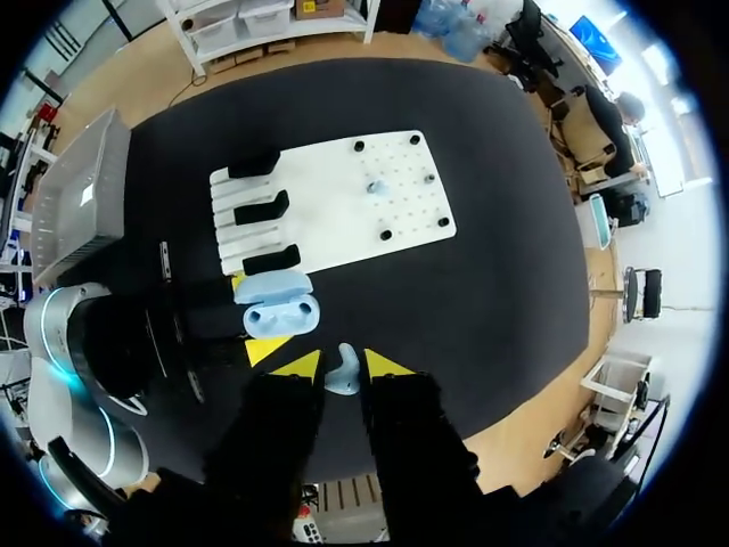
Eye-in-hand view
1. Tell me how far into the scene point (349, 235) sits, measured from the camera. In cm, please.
27.8 cm.
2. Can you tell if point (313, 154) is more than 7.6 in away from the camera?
Yes.
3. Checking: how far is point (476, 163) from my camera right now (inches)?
12.1 in.
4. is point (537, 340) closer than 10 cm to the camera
No.
